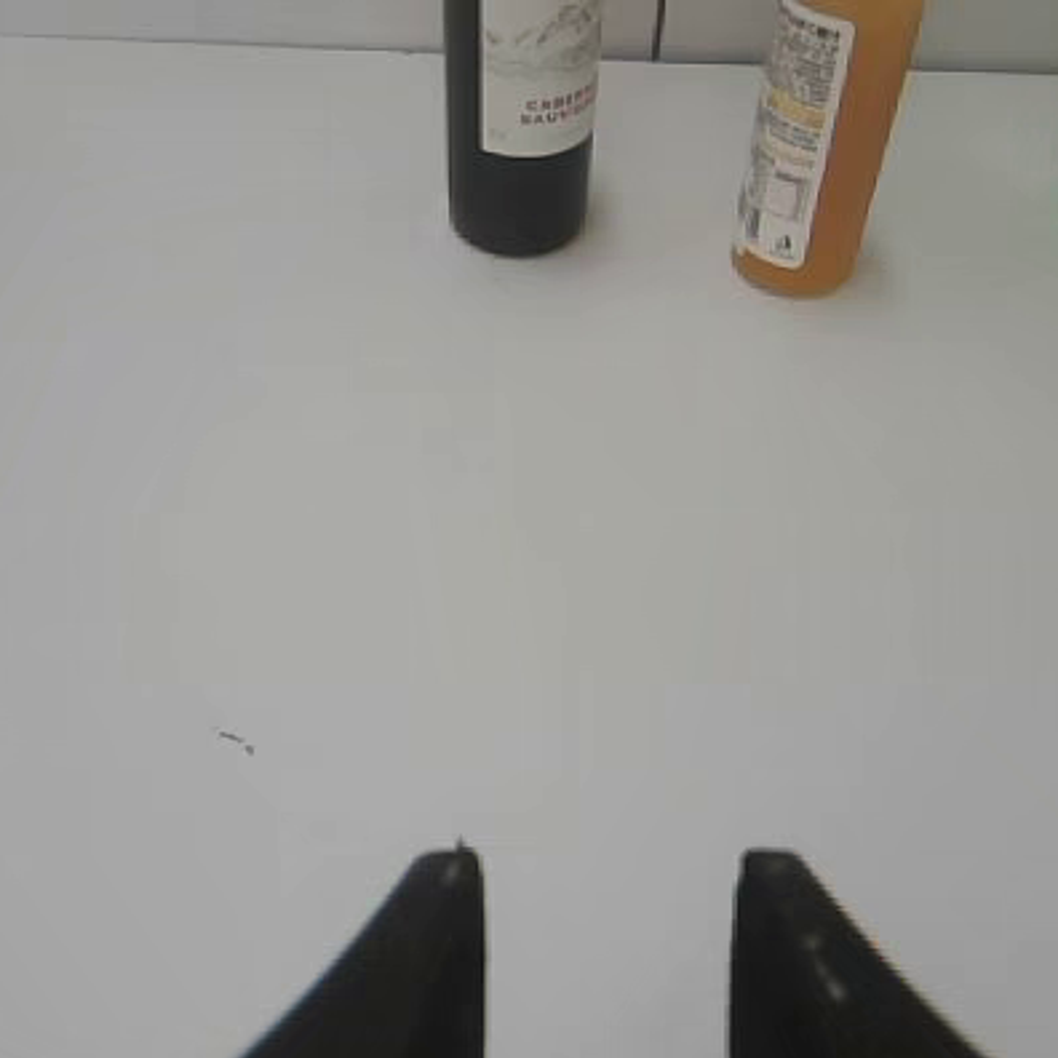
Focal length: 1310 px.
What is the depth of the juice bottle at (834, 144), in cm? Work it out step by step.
True span ≈ 4.9 cm
Endpoints: (752, 128), (883, 154)
Span in pixels = sqrt((883 - 752)^2 + (154 - 128)^2) = 134 px
Distance from the camera = focal length * true span / span in pixels = 1310 * 4.9 / 134 = 47.9 cm
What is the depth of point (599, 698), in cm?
39.6
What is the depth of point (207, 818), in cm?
36.2
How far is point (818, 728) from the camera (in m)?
0.394
